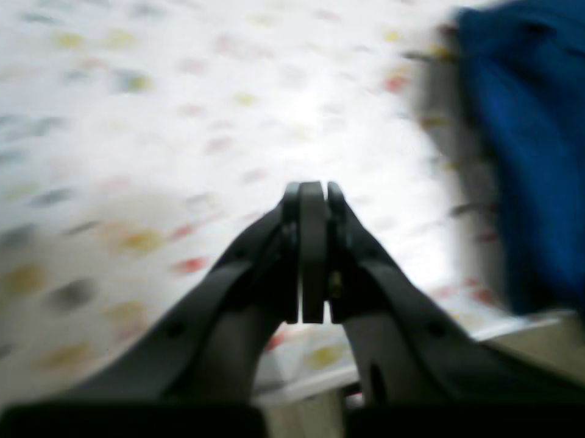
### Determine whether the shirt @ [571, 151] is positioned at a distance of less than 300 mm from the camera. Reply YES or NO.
YES

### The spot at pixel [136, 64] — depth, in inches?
7.3 in

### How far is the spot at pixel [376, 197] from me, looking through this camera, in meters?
0.200 m

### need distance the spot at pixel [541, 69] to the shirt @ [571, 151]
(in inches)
2.3 in

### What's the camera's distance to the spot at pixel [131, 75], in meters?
0.186 m

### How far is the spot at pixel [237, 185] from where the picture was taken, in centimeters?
18.9 cm

